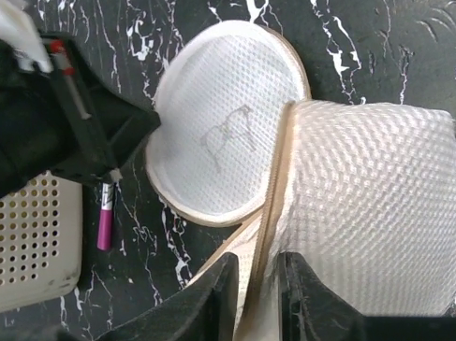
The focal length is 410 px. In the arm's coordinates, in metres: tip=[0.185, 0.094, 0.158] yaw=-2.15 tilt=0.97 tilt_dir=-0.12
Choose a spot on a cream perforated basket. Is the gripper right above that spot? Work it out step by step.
Cream perforated basket: at (4, 257)
Going straight down, the gripper lands at: (257, 260)
Error right in the image ≈ -0.324 m
Error up in the image ≈ -0.031 m
Image right, in the arm's axes = (cos(yaw), sin(yaw)) = (cos(-2.15), sin(-2.15)) = (-0.547, -0.837)
Image up, in the arm's axes = (-sin(yaw), cos(yaw)) = (0.837, -0.547)
Move = error right * image right + error up * image up = -0.324 * (-0.547, -0.837) + (-0.031) * (0.837, -0.547) = (0.151, 0.288) m
Target = tip + move = (0.185, 0.094) + (0.151, 0.288) = (0.336, 0.382) m
Distance to move = sqrt(0.151^2 + 0.288^2) = 0.325 m
Lined up (within 0.02 m)? 0.325 >= 0.02, so no
